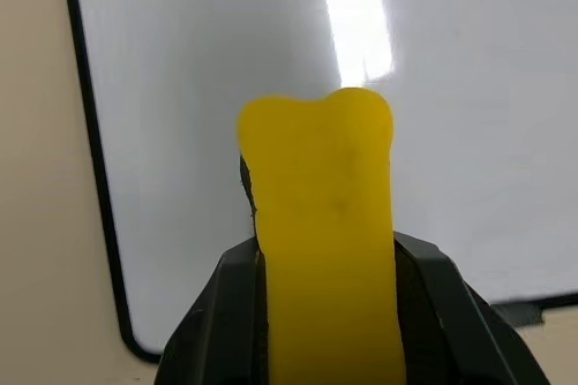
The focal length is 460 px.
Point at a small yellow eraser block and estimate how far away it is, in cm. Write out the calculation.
Location: (316, 155)
Edge pixels: (265, 263), (394, 256)
Size in pixels = √((394 - 265)² + (263 - 256)²) = 129 px
Real size ≈ 2.2 cm
Distance = focal length × real size / size in pixels = 460 × 2.2 / 129 = 7.8 cm
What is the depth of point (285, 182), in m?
0.08
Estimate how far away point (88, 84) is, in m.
0.17
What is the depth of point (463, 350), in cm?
6.2
